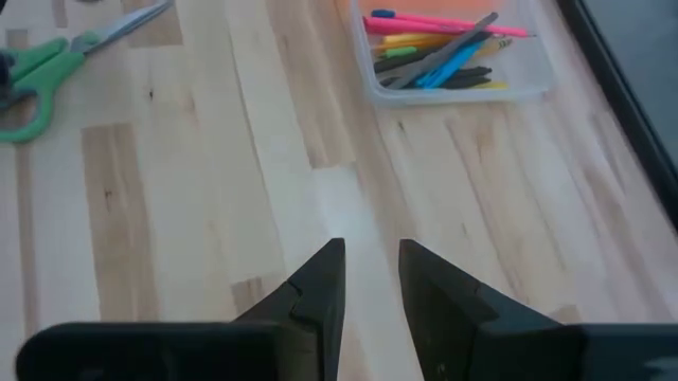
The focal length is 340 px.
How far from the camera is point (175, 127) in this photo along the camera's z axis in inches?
11.69

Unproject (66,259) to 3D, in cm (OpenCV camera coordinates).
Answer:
(-20.0, 4.8, 24.9)

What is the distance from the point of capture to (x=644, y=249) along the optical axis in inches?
15.04

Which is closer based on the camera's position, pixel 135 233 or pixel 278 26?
pixel 135 233

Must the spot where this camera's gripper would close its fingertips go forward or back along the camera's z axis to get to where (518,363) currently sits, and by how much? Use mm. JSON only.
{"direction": "back", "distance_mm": 61}

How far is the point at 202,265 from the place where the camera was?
0.886 feet

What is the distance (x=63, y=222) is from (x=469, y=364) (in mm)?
301

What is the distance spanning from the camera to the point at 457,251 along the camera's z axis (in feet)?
1.071

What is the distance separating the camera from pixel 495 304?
6.6cm

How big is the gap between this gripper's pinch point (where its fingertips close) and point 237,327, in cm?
7.7

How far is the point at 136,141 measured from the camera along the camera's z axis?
0.286 m

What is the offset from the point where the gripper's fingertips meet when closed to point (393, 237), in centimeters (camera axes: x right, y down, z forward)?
(3.7, 2.1, 20.6)

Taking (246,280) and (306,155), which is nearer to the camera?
(246,280)

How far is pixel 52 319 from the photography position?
0.778ft

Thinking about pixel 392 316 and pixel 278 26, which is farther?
pixel 278 26

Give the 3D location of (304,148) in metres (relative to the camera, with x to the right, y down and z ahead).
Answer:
(-0.033, -0.042, 0.320)

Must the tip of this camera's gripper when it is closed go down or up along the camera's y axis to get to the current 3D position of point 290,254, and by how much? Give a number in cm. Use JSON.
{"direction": "down", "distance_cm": 3.2}

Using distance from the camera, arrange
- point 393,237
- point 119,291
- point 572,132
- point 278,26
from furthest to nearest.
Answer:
point 572,132 > point 278,26 > point 393,237 > point 119,291

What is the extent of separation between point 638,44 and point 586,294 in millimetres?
366

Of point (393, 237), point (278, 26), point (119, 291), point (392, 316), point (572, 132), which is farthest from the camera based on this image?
point (572, 132)

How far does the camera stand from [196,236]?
275mm

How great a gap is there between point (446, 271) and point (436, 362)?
0.067 ft

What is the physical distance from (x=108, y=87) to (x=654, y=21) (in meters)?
0.700

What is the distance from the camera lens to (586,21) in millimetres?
452

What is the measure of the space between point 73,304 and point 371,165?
0.258m

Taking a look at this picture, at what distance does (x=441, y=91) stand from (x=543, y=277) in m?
0.211

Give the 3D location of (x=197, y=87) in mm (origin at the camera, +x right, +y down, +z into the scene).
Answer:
(-130, -97, 313)
